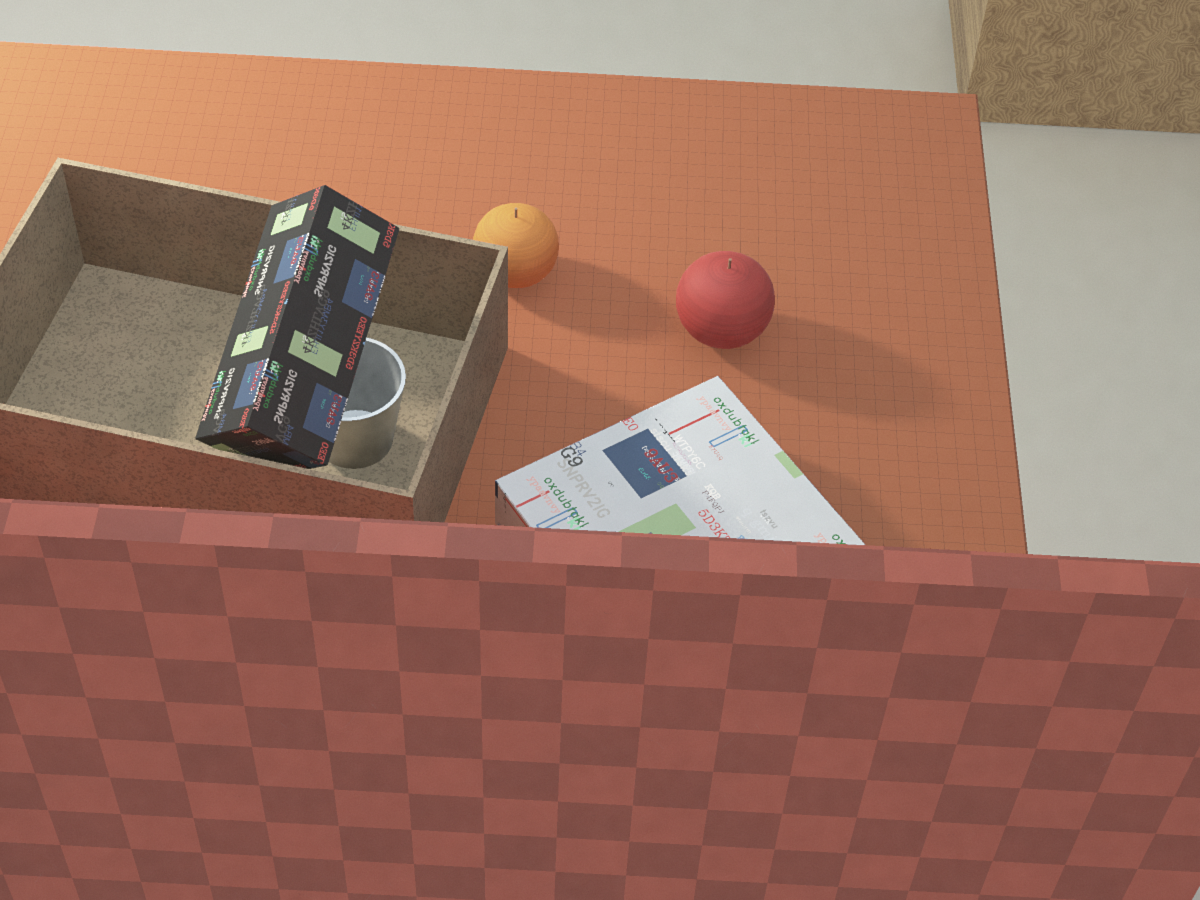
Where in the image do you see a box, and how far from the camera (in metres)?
(299, 330), 1.502 metres

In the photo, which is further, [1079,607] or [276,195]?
[276,195]

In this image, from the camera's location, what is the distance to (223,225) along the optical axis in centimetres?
168.6

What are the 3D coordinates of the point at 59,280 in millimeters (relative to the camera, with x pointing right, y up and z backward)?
(-452, 142, -1720)

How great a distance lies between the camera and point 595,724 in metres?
1.048

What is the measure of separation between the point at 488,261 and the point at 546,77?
1.187 ft

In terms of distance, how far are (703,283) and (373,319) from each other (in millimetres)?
280

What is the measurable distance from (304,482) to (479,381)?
0.201m

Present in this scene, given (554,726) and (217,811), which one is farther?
(217,811)

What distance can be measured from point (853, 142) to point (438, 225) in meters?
0.395

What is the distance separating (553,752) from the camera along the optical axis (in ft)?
3.515

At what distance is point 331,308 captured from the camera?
1522 mm

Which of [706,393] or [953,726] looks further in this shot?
[706,393]

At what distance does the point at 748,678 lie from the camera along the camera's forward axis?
3.310 feet

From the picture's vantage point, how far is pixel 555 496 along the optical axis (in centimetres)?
155.8

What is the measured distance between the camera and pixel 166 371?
169.2cm

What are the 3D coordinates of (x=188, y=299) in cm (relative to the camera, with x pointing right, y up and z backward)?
(-34.9, 12.7, -174.4)

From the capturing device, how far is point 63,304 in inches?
68.31
